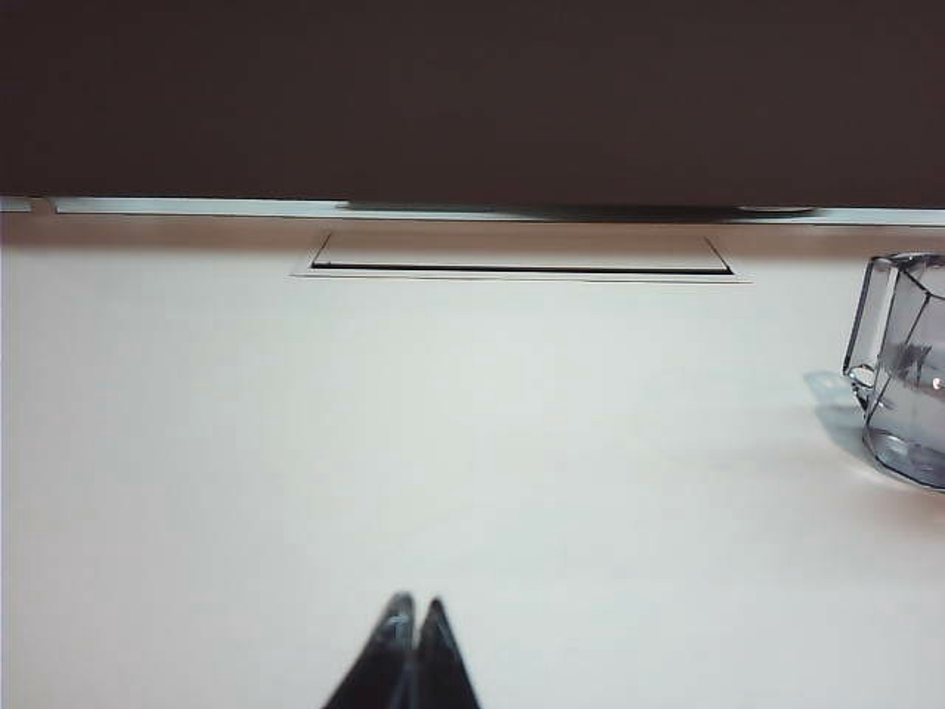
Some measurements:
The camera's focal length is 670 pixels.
the mug ahead of fingertips along the approach axis: 0.231 metres
the mug left or right of hand: Right
